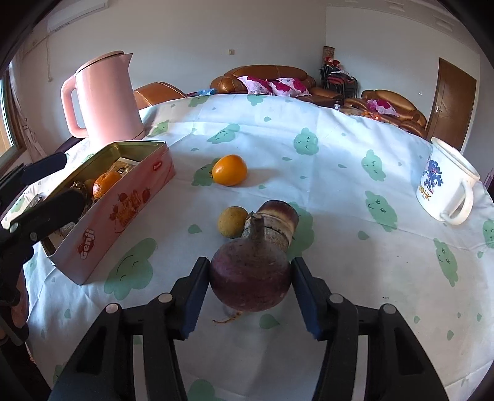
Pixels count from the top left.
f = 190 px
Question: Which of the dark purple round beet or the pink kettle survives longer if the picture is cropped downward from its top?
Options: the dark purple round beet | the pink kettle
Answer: the dark purple round beet

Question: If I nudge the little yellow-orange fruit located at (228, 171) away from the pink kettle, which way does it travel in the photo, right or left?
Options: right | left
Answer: right

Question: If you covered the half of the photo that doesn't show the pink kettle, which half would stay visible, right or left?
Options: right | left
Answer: left

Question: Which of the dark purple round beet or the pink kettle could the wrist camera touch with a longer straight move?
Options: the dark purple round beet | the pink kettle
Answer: the pink kettle

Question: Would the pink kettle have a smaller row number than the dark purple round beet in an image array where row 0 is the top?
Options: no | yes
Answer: yes

